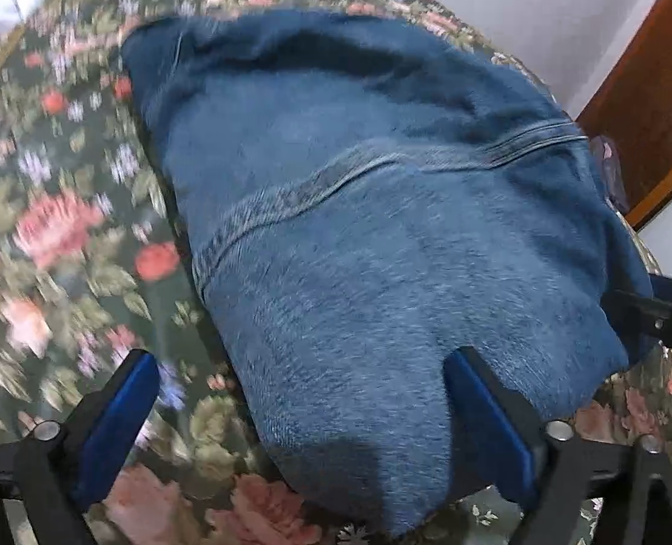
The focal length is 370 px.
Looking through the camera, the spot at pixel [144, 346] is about 0.181 meters away.
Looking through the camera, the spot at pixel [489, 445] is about 0.080 meters away.
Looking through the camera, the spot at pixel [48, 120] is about 0.209 meters away.
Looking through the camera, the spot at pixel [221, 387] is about 0.178 meters away.
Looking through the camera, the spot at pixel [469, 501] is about 0.140 meters away.
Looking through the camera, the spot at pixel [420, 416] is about 0.099 meters away.
